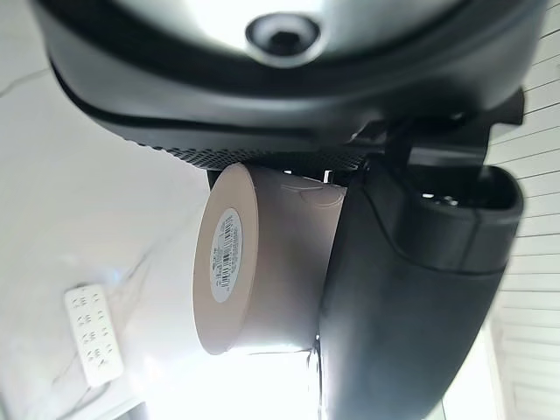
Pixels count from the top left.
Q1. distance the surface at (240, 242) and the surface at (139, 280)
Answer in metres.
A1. About 0.680 metres.

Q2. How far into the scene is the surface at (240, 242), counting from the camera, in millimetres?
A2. Roughly 86 millimetres from the viewpoint.

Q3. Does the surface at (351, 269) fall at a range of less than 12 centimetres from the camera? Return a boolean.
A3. True

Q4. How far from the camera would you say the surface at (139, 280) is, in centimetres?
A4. It's 64.9 centimetres away.

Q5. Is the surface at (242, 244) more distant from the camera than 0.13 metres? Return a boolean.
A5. False

